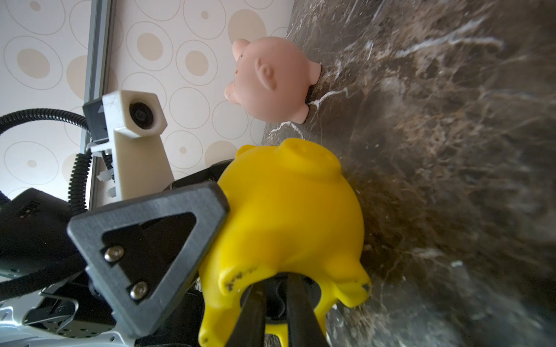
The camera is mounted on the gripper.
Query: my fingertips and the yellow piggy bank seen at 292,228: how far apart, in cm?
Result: 3 centimeters
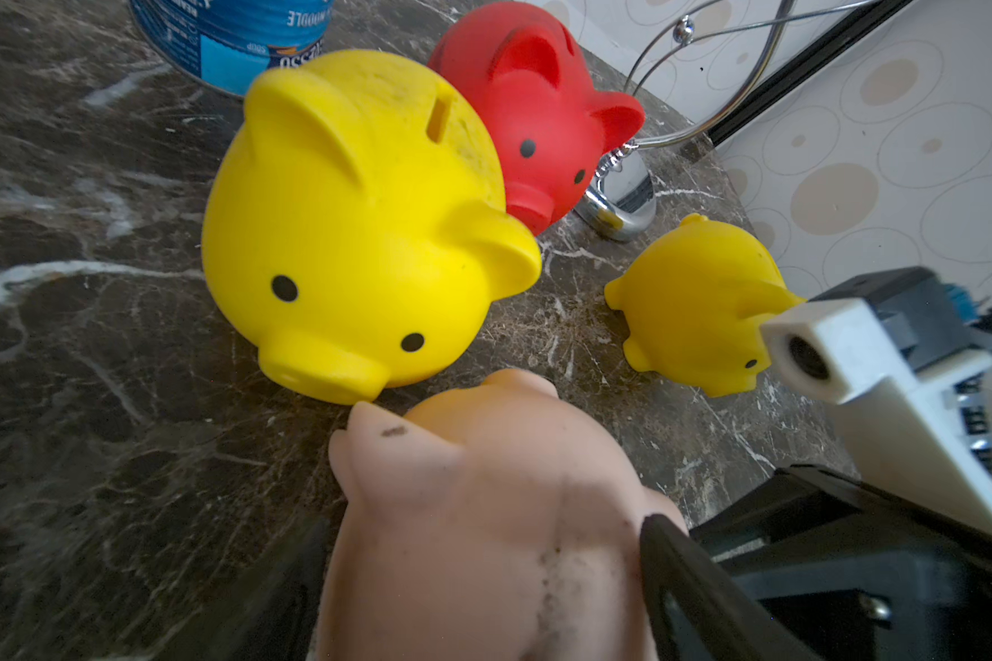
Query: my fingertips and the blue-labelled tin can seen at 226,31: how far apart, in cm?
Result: 22 centimeters
